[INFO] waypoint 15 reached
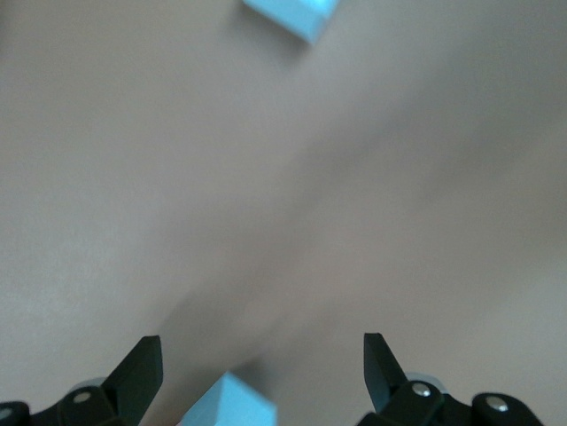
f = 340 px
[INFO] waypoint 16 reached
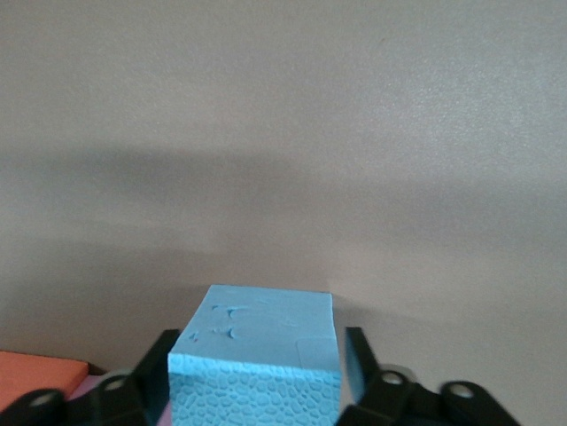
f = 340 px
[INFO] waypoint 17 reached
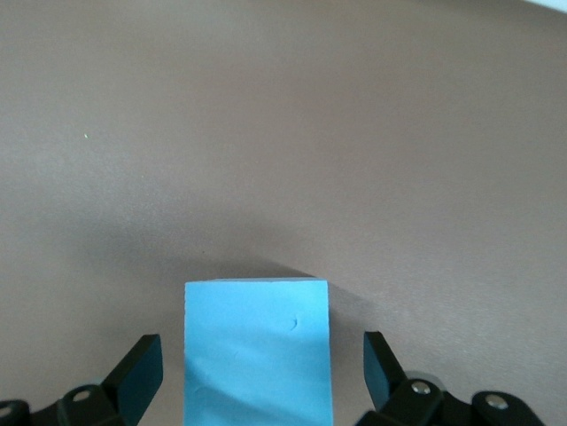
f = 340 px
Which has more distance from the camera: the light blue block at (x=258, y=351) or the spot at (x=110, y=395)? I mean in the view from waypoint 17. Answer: the light blue block at (x=258, y=351)
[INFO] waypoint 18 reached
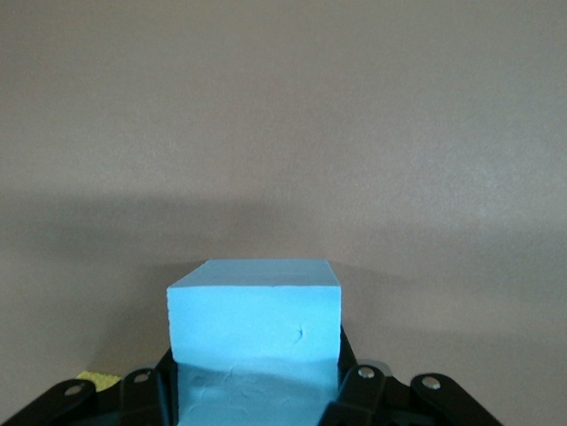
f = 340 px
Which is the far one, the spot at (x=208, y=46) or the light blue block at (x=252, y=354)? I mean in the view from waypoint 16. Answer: the spot at (x=208, y=46)
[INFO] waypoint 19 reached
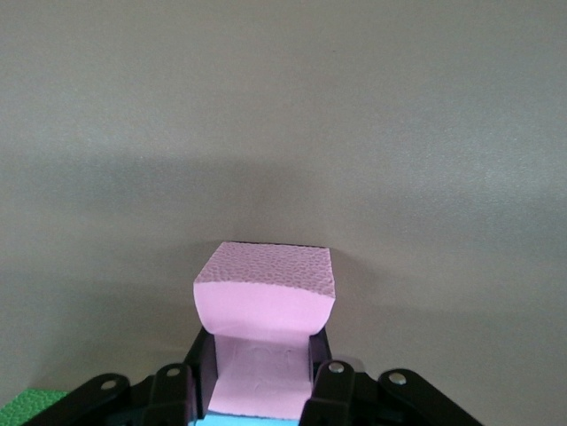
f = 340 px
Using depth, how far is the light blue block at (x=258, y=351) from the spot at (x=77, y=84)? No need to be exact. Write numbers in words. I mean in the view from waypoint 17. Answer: twenty-one centimetres
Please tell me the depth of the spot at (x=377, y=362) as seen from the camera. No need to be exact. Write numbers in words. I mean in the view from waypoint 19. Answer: twenty centimetres
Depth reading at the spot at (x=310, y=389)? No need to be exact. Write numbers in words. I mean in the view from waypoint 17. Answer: thirteen centimetres
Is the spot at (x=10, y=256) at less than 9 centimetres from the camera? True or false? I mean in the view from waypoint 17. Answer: false
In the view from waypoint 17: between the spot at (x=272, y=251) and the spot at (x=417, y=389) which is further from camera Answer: the spot at (x=272, y=251)
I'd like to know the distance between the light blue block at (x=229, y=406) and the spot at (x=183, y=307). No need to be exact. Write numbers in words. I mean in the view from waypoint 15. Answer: nine centimetres
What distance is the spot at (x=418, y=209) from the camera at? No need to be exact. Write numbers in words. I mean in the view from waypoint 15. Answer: twenty-eight centimetres
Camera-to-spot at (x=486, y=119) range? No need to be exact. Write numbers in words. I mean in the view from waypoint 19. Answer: eighteen centimetres
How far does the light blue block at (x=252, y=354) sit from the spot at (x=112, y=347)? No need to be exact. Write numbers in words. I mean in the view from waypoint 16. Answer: eleven centimetres
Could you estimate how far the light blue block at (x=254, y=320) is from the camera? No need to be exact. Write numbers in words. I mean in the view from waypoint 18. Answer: eleven centimetres
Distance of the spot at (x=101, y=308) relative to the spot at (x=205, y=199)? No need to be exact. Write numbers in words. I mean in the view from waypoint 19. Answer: ten centimetres
